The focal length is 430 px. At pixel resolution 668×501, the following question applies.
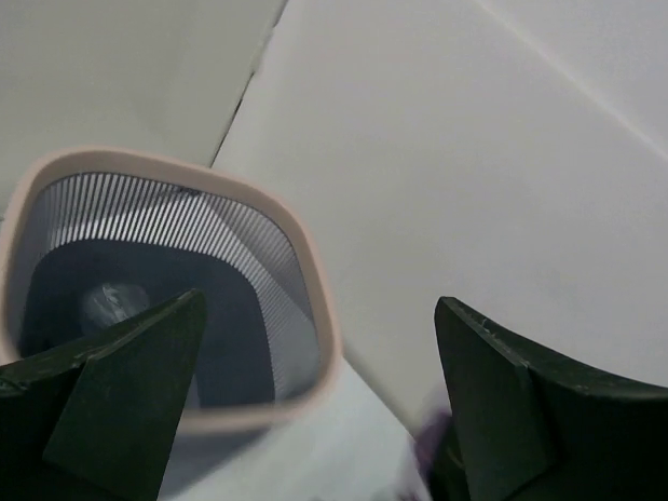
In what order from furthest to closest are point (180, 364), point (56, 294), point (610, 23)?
point (610, 23)
point (56, 294)
point (180, 364)

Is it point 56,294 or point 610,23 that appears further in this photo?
point 610,23

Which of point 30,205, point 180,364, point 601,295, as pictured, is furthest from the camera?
point 601,295

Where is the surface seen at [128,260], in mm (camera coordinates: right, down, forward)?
(-223, 11, 459)

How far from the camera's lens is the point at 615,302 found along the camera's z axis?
1.691 feet

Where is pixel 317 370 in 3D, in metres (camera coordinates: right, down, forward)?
(-0.014, 0.102, 0.357)

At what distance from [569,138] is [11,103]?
66.3 cm

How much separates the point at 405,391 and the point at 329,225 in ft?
1.052

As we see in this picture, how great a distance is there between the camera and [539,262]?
0.556 m

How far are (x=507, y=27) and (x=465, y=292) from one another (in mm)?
351

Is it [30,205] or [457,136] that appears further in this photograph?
[457,136]

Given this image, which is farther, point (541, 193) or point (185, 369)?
point (541, 193)

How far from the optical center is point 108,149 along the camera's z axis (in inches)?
14.23

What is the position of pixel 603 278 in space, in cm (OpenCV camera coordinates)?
(33.3, 3.4, 51.6)

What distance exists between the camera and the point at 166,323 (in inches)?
4.64

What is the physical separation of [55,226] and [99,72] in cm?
29.2

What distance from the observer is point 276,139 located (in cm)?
76.2

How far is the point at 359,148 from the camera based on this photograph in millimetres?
669

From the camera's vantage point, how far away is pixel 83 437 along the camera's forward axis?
0.080 meters

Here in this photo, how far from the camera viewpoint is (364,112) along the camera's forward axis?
0.649 metres

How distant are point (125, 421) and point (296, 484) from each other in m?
0.546

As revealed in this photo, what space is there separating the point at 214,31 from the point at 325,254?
1.286 ft

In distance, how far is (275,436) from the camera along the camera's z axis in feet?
1.947
